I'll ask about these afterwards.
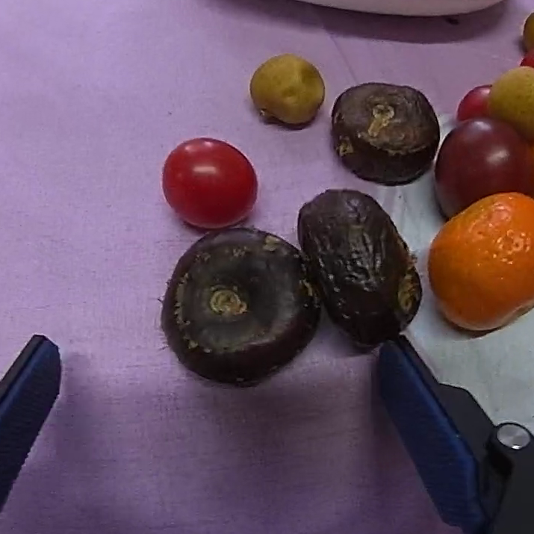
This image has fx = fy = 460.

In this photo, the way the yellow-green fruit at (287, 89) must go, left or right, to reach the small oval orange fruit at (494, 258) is right.
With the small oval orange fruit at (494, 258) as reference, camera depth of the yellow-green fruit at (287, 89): farther.
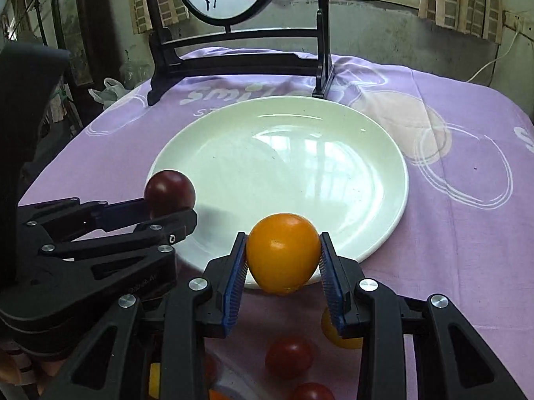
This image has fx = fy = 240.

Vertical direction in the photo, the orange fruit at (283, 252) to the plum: up.
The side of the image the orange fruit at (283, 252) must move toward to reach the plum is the left.
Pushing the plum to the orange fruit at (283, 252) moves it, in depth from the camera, closer
